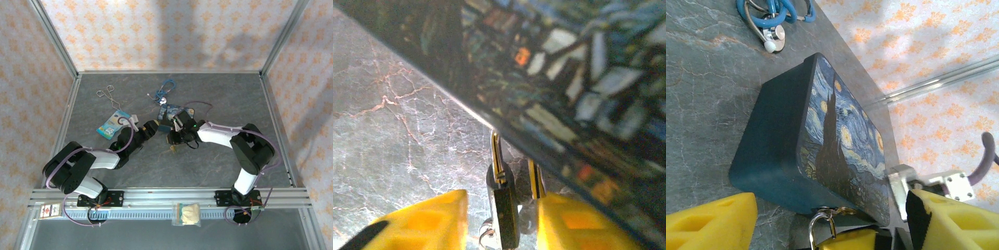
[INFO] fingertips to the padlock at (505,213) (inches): 0.4
